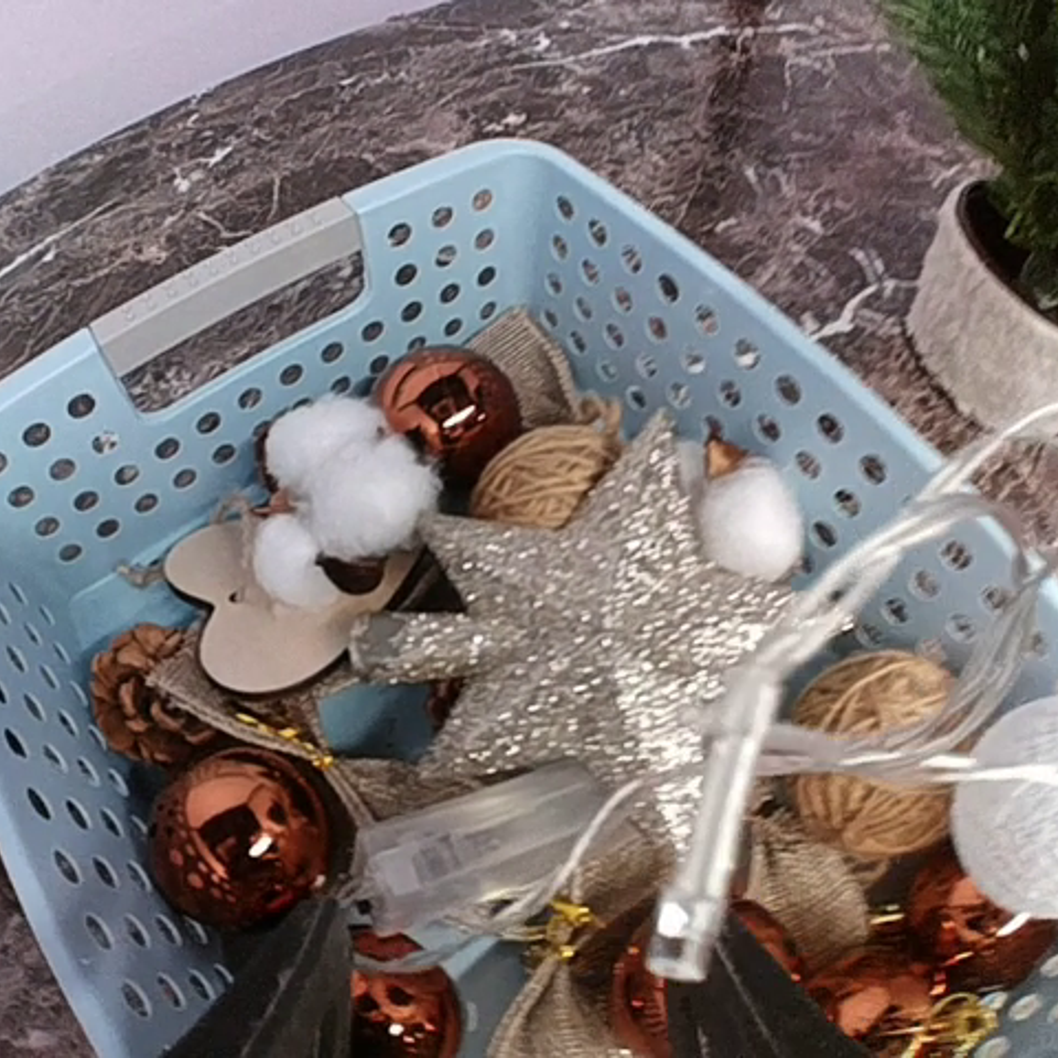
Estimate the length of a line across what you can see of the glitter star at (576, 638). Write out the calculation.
Actual size ≈ 6.0 cm
Edges: (527, 530), (638, 775)
Size in the image = sqrt((638 - 527)^2 + (775 - 530)^2) = 269 px
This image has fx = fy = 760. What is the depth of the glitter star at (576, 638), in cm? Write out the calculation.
Distance = focal length * actual size / size in the image = 760 * 6.0 / 269 = 17.0 cm
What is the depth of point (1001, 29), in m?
0.15
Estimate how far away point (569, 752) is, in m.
0.16
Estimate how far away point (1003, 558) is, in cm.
14.5
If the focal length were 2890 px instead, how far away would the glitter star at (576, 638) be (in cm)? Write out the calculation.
Distance = focal length * actual size / size in the image = 2890 * 6.0 / 269 = 64.5 cm
